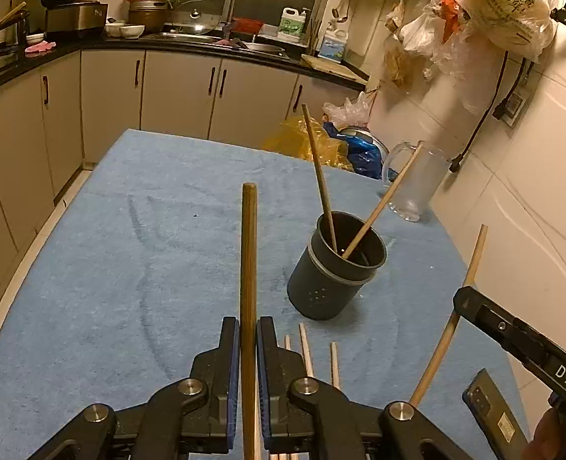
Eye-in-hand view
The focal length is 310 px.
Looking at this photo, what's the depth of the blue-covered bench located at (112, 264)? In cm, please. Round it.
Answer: 31cm.
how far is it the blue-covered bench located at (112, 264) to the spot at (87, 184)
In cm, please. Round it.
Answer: 17cm.
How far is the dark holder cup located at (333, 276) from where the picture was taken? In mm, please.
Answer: 293mm.
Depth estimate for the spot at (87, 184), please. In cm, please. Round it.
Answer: 39cm.
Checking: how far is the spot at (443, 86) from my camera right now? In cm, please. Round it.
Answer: 82cm.
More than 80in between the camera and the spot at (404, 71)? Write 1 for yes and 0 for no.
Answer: 0
